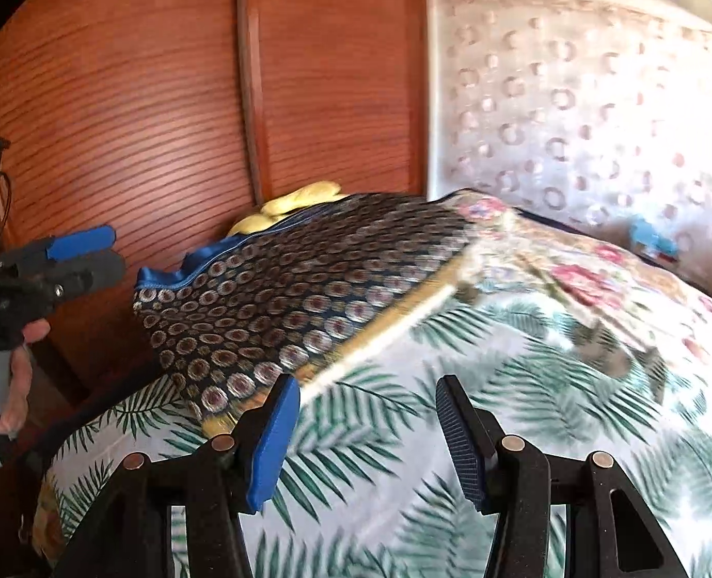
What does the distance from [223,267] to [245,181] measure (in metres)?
0.547

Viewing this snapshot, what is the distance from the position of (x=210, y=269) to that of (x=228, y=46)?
637mm

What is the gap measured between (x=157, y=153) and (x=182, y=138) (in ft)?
0.221

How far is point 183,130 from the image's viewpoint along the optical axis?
596 millimetres

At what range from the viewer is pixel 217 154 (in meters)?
0.690

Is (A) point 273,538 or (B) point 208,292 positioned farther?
(B) point 208,292

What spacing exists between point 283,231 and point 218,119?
50.6cm

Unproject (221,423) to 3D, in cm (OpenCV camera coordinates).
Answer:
(-9.7, 9.5, 20.1)

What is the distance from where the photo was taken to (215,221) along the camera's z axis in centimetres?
75.7

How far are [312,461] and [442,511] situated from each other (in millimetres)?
96

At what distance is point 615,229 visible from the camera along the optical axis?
134.6cm

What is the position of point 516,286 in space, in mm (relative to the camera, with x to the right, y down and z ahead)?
(421, -10, 774)

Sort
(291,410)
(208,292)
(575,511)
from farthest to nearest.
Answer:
1. (208,292)
2. (291,410)
3. (575,511)

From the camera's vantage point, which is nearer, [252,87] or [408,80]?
[252,87]

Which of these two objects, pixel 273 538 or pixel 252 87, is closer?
pixel 273 538

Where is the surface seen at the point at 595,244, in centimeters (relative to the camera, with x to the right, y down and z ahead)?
(90.0, -17.8, 95.9)

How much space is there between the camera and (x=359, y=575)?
0.132 meters

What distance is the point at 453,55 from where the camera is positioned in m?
1.548

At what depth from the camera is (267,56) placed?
0.658 meters

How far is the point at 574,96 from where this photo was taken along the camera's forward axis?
119.1cm

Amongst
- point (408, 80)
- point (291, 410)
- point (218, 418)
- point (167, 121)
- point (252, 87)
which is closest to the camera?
point (291, 410)

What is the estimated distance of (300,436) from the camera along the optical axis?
218mm

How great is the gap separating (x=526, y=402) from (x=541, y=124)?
5.947ft
